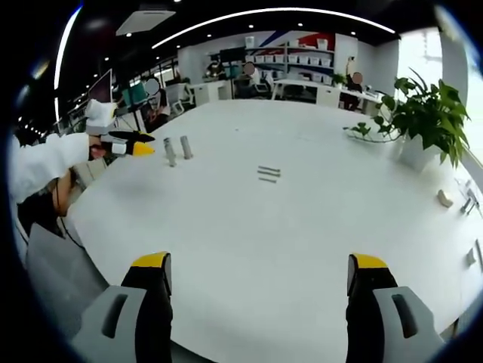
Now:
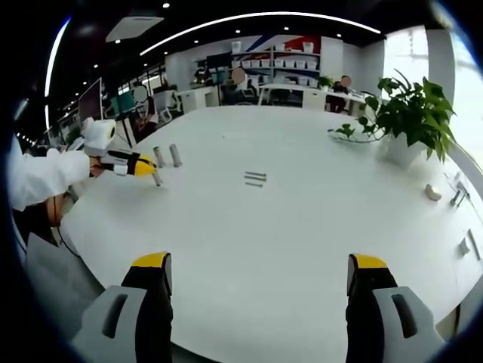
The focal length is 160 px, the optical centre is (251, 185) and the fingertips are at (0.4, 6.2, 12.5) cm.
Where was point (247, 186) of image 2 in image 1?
[259, 182]
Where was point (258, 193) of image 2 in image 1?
[270, 190]
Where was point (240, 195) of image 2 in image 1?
[251, 190]
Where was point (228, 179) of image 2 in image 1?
[239, 174]
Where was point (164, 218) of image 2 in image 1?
[172, 212]
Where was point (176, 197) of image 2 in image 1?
[185, 190]
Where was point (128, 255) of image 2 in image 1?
[134, 249]
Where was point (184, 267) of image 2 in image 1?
[189, 262]
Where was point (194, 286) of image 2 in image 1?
[197, 282]
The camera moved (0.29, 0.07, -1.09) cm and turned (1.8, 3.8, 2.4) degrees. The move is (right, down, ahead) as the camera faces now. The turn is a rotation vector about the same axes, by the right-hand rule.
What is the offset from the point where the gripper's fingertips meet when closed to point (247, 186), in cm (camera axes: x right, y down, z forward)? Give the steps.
Match in image 1: (259, 182)
Lens distortion: small
Without the rotation = (259, 182) rotated by (-1.8, -3.8, -2.4) degrees = (248, 187)
Parallax in x = 248 - 247 = 1 px, too small to triangulate
Estimated depth ≈ 34.6 cm
Right of the camera ≈ -0.9 cm
Down from the camera ≈ 0.4 cm
Offset = (right, down, depth) - fingertips = (-0.9, 0.4, 34.6) - (0.4, 6.2, 12.5) = (-1.3, -5.8, 22.1) cm
Would the fingertips close on that exact spot? no
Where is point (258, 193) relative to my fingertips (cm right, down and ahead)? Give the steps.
Match in image 1: (270, 190)
Lens distortion: small
Without the rotation = (270, 190) rotated by (-1.8, -3.8, -2.4) degrees = (260, 194)
Parallax in x = 260 - 258 = 2 px, too small to triangulate
Estimated depth ≈ 32.8 cm
Right of the camera ≈ 1.4 cm
Down from the camera ≈ 1.8 cm
Offset = (right, down, depth) - fingertips = (1.4, 1.8, 32.8) - (0.4, 6.2, 12.5) = (1.0, -4.4, 20.3) cm
Would the fingertips close on that exact spot? no
